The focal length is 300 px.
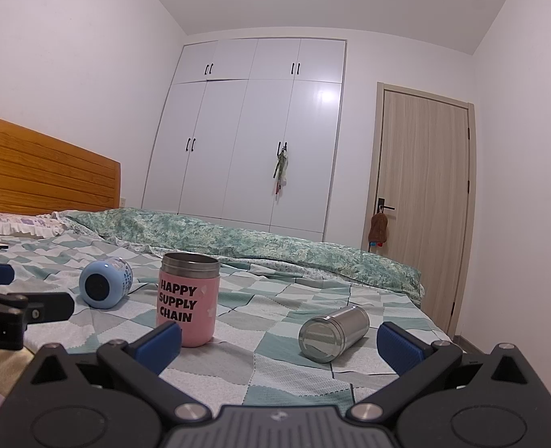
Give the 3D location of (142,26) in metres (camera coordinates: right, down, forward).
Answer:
(-1.236, -1.877, 2.150)

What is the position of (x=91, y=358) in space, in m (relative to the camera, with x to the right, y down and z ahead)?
(-0.059, 0.041, 0.075)

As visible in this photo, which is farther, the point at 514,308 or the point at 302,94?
the point at 302,94

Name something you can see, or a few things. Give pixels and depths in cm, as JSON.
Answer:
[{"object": "wooden headboard", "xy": [33, 172], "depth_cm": 141.9}, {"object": "light blue cup", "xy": [104, 282], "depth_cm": 42.2}, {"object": "pink cup", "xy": [188, 298], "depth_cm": 34.3}, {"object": "steel cup", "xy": [333, 333], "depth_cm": 36.1}]

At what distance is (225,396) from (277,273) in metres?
0.857

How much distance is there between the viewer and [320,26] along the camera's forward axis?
2549 mm

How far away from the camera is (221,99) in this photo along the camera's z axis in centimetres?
266.9

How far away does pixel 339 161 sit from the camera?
7.850 feet

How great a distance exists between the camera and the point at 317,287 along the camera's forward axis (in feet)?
3.377

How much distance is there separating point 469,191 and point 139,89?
3.057 metres

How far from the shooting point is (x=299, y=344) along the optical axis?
0.416 meters

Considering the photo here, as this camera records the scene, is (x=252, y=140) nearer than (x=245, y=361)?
No

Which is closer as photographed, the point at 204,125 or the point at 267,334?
the point at 267,334

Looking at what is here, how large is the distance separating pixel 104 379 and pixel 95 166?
240.6 centimetres

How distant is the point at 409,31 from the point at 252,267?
275.6 centimetres

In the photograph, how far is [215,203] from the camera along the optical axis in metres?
2.574

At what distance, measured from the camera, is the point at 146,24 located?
7.198 ft

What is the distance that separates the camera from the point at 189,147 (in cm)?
268.8
